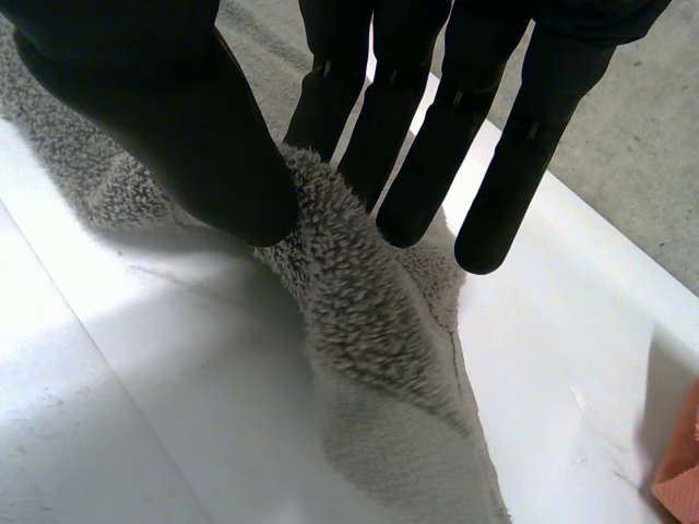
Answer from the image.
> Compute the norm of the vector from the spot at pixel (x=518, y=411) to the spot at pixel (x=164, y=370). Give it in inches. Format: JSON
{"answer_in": 5.9}
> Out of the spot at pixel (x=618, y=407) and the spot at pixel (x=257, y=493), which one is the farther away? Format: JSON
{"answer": "spot at pixel (x=618, y=407)"}
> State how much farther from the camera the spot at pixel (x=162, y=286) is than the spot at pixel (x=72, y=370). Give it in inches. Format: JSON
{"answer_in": 1.2}
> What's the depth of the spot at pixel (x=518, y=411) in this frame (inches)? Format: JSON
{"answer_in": 7.6}
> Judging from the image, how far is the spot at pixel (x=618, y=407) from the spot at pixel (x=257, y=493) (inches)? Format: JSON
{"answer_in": 8.2}
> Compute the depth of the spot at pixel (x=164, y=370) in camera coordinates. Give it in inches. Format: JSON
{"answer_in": 5.1}
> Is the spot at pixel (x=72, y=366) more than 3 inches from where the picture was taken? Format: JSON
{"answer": true}
